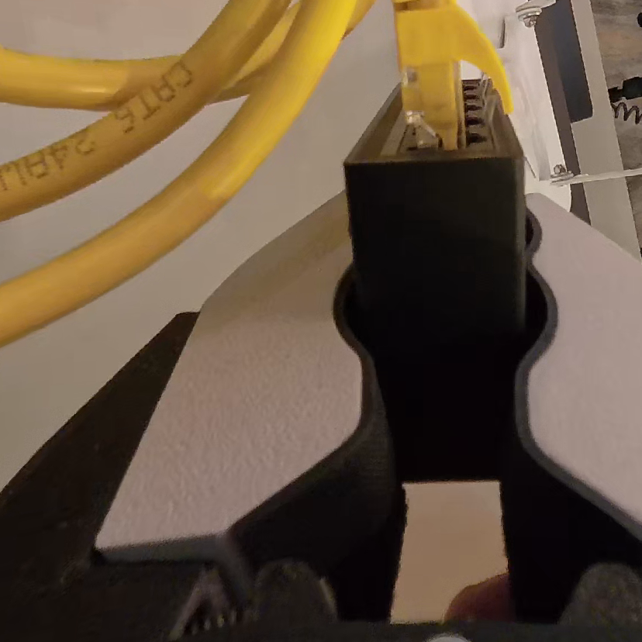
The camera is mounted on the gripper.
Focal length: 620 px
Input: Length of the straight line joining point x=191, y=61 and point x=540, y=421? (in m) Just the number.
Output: 0.077
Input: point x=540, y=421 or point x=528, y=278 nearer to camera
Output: point x=540, y=421
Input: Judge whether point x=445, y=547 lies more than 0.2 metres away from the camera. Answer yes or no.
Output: Yes.
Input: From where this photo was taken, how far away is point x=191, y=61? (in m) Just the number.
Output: 0.102
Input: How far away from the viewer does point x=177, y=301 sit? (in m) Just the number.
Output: 0.271
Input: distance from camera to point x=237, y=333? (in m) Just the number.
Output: 0.092
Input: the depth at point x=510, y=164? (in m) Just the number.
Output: 0.077
